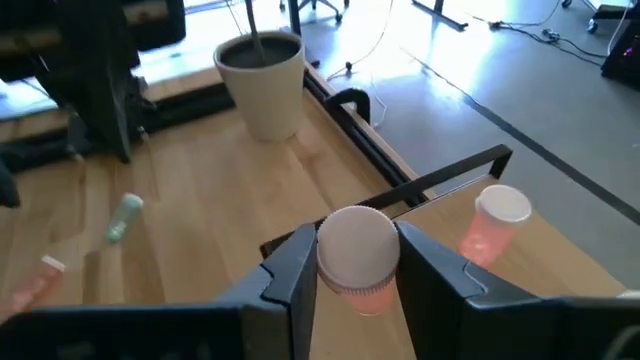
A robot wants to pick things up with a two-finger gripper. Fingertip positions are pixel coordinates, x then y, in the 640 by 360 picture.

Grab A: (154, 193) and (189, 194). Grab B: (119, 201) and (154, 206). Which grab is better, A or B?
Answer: B

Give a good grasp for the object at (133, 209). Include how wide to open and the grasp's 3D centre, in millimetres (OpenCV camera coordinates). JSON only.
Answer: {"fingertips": [[114, 203], [150, 213]], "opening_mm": 64, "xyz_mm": [-278, 40, 458]}

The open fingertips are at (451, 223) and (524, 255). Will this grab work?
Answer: Yes

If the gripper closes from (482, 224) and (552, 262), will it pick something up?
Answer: No

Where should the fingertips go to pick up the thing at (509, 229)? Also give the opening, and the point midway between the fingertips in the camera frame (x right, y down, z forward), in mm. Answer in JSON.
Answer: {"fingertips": [[450, 214], [530, 254]], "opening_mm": 50, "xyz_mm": [100, 33, 198]}

